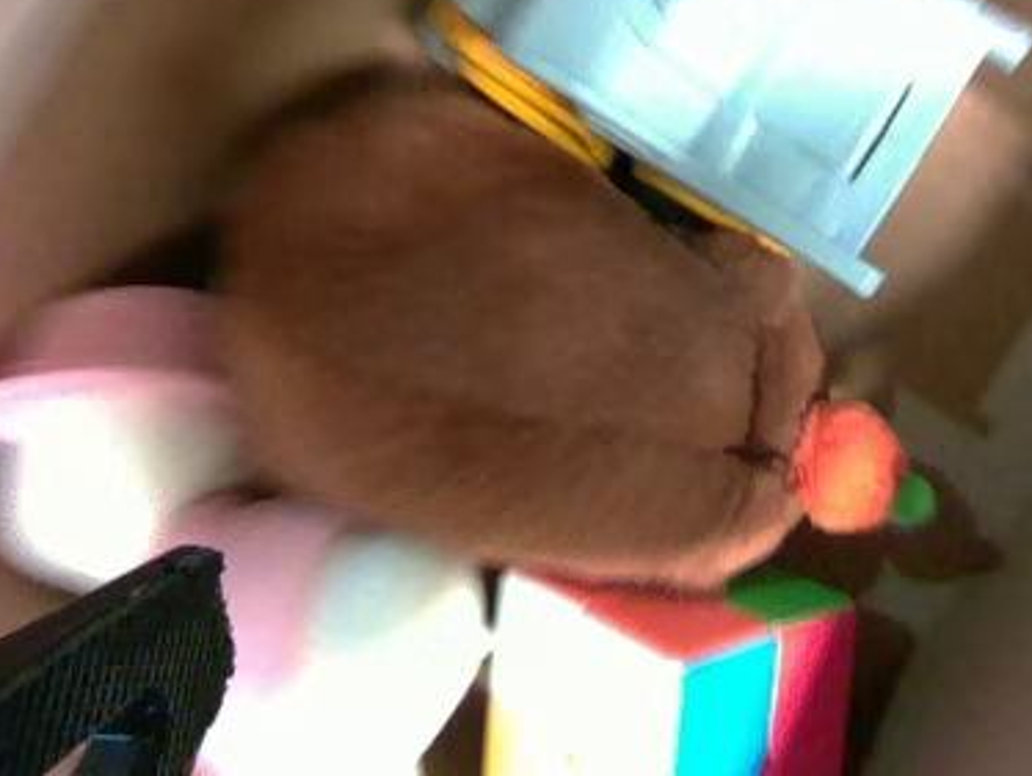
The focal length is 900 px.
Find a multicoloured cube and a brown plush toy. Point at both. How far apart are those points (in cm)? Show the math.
Multicoloured cube: pixel (655, 683), depth ≈ 14.6 cm
Brown plush toy: pixel (528, 365), depth ≈ 13.5 cm
Offset in the image plane ≈ 5.6 cm
Depth offset = 14.6 − 13.5 = 1.1 cm
Total distance = √(offset in the image plane² + depth offset²) = √(5.6² + 1.1²) = 5.7 cm
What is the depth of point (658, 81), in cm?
13.9
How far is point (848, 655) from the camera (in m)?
0.19
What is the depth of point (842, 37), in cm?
13.8
